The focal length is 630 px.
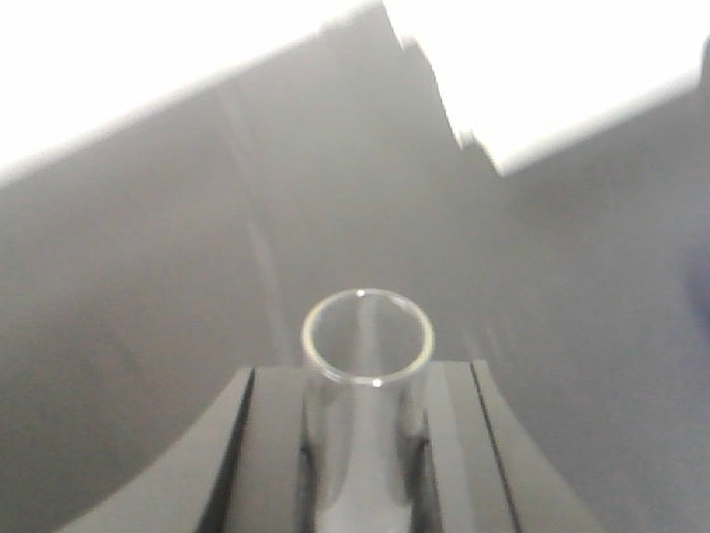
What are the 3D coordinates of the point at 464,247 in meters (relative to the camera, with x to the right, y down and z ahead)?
(0.066, -0.011, 0.378)

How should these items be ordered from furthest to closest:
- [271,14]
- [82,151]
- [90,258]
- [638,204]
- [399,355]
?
1. [82,151]
2. [271,14]
3. [90,258]
4. [638,204]
5. [399,355]

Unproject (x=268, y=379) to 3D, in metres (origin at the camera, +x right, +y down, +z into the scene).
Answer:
(-0.014, 0.018, 0.103)

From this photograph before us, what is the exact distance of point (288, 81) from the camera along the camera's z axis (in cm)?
57.7

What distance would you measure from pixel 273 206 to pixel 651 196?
25.7 cm

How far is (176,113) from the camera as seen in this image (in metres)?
0.607

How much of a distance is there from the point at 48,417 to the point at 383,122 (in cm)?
31.2

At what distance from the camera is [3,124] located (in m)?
0.576

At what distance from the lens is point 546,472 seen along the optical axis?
0.275ft

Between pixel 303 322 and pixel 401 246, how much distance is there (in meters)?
0.078

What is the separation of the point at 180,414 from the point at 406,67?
325 mm

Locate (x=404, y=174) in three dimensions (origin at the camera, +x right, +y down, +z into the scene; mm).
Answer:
(35, -64, 439)

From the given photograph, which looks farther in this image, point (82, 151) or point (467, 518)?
point (82, 151)

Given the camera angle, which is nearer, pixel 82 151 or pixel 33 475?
pixel 33 475

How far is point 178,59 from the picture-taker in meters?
0.573

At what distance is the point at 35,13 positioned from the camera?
0.520m

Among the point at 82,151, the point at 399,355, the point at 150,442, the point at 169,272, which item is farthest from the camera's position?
the point at 82,151

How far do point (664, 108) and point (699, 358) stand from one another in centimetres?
17.1

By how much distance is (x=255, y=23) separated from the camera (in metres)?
0.566

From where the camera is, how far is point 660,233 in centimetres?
33.4

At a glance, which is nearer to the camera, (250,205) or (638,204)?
(638,204)

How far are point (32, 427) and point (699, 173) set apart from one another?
0.434 m

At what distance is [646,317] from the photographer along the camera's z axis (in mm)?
309
